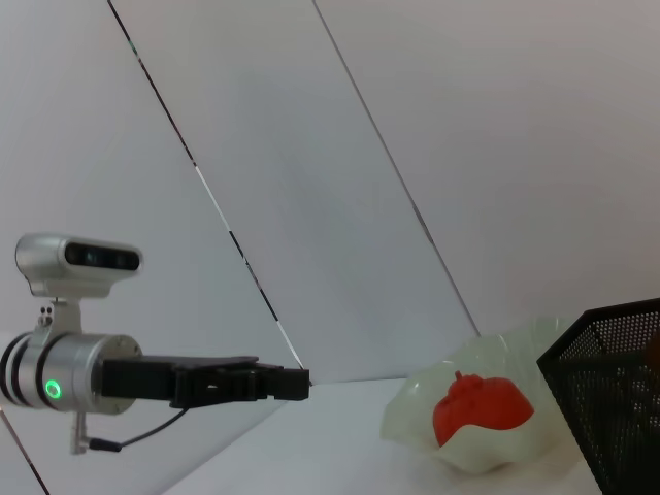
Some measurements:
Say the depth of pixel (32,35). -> 35.7 inches
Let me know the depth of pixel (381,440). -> 27.0 inches
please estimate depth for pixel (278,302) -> 39.5 inches
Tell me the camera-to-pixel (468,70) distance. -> 22.7 inches
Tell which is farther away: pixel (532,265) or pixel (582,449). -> Pixel (532,265)
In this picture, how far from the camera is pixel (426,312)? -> 29.9 inches
